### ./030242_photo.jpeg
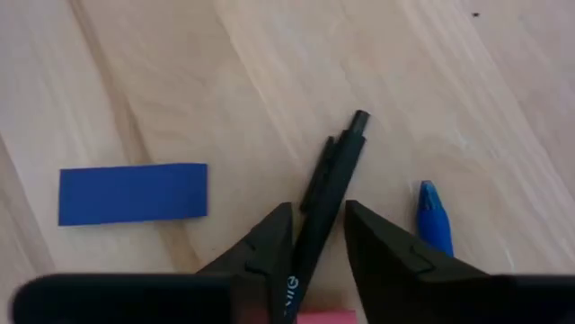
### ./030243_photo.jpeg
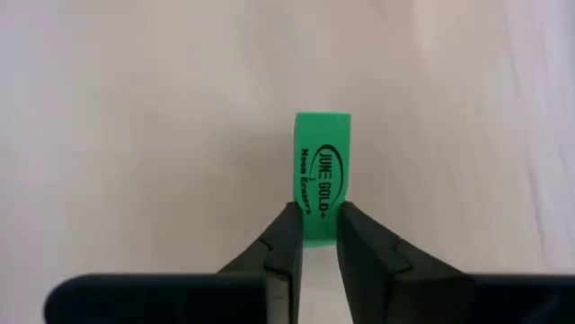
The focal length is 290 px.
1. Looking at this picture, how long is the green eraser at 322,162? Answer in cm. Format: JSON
{"value_cm": 4.5}
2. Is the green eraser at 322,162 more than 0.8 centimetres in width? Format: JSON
{"value": true}
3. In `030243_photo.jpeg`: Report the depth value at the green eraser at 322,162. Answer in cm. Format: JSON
{"value_cm": 9.7}
